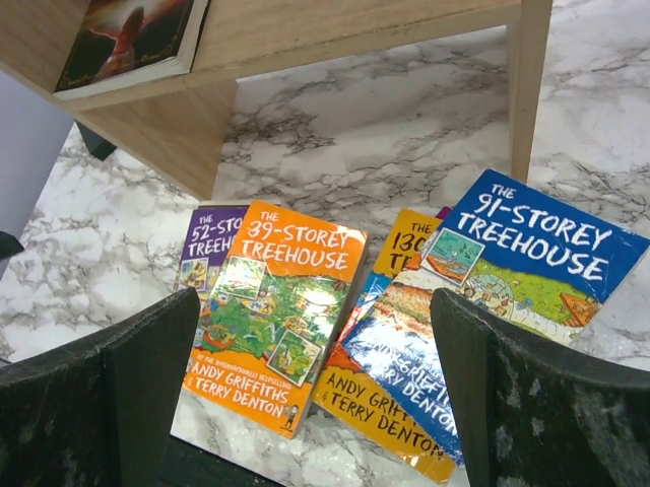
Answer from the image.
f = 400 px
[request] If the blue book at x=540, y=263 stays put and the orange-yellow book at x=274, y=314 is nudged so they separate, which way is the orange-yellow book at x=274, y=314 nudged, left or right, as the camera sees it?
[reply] left
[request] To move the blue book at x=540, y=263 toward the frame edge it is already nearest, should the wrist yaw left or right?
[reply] left
